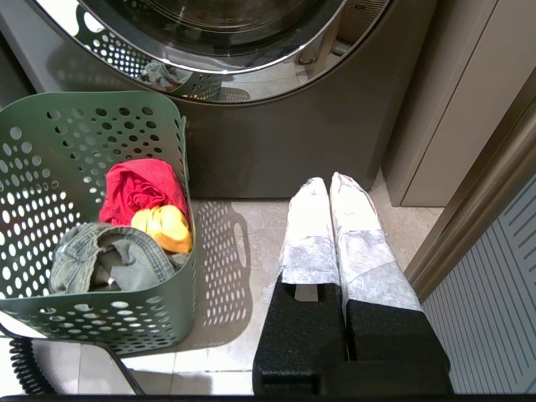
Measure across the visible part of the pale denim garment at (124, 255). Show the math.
True span ≈ 17.7 cm
Endpoints: (53, 259), (166, 254)
Span in the image = √((166 − 53)² + (259 − 254)²) = 113 px
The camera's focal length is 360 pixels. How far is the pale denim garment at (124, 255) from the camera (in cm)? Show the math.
Depth = focal length × true span ÷ span in the image = 360 × 17.7 ÷ 113 = 56.4 cm
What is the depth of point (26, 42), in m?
0.54
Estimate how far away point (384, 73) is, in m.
0.60
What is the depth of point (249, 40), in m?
0.54
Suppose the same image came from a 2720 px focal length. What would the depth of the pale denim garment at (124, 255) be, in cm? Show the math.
Depth = focal length × true span ÷ span in the image = 2720 × 17.7 ÷ 113 = 426.1 cm
